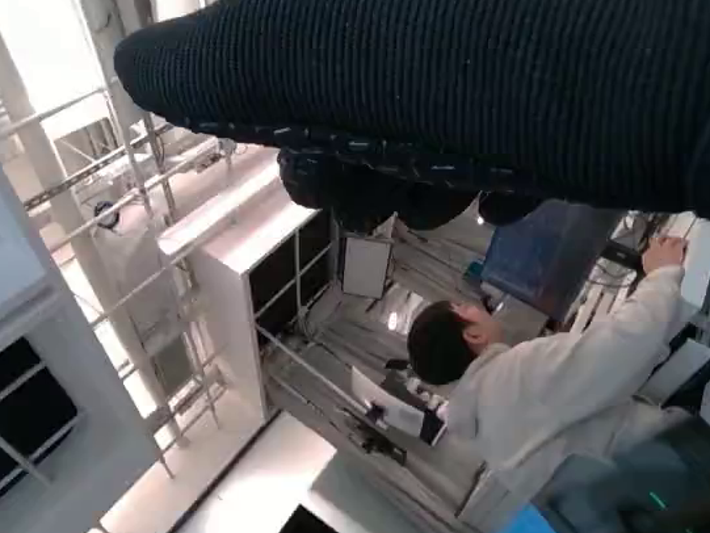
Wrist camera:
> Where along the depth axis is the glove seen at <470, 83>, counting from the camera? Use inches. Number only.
2.5
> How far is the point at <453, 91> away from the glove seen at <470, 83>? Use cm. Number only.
0.2
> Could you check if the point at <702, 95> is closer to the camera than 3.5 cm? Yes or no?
no
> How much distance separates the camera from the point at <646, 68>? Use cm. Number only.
5.5
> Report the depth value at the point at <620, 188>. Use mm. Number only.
61
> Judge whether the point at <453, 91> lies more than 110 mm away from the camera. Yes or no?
no
